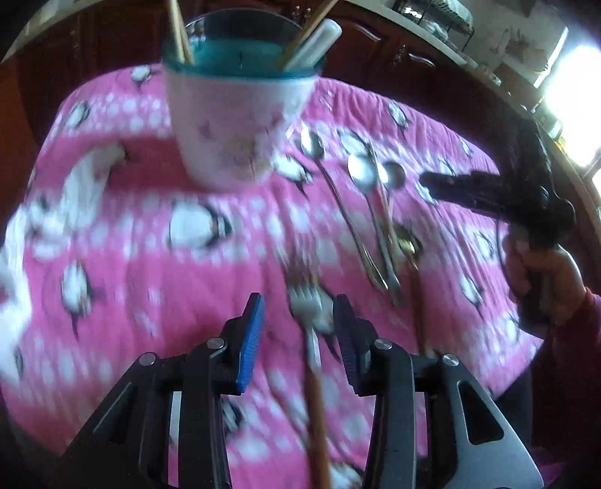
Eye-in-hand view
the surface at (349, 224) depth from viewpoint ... 208 mm.
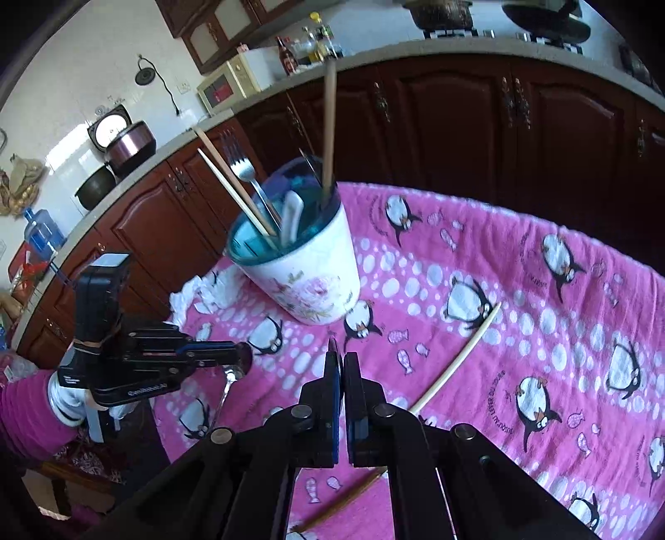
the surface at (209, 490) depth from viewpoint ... 43 mm.
